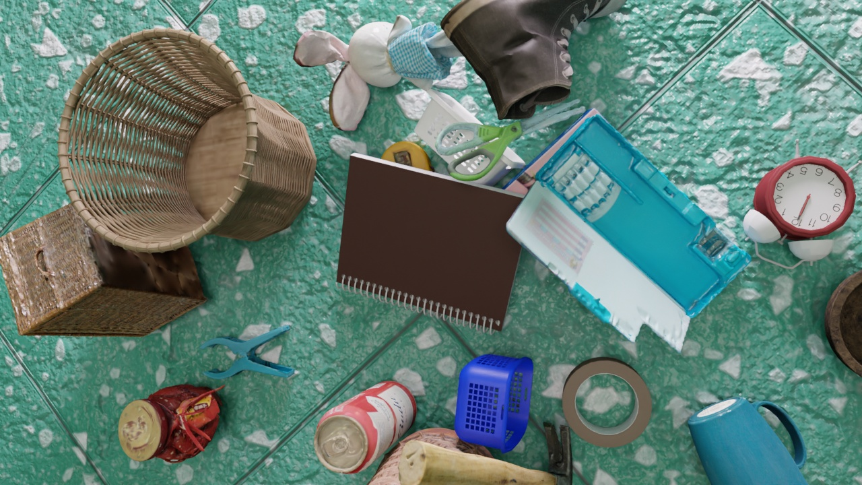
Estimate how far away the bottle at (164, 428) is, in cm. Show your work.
Endpoints: (118, 424), (218, 423)
Physical size ≈ 12.3 cm
Size in pixels = √((218 - 118)² + (424 - 423)²) = 100 px
Focal length ≈ 620 px
Distance = focal length · physical size / size in pixels = 620 · 12.3 / 100 = 76.3 cm
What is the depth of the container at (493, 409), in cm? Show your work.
Endpoints: (503, 356), (503, 453)
Physical size ≈ 10.5 cm
Size in pixels = 453 - 356 = 97 px
Distance = focal length · physical size / size in pixels = 620 · 10.5 / 97 = 67.1 cm
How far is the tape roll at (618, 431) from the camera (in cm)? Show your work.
Endpoints: (606, 357), (606, 447)
Physical size ≈ 10.0 cm
Size in pixels = 447 - 357 = 90 px
Distance = focal length · physical size / size in pixels = 620 · 10.0 / 90 = 68.9 cm
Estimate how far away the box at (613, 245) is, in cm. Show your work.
Endpoints: (536, 157), (699, 310)
Physical size ≈ 23.3 cm
Size in pixels = √((699 - 536)² + (310 - 157)²) = 224 px
Distance = focal length · physical size / size in pixels = 620 · 23.3 / 224 = 64.5 cm
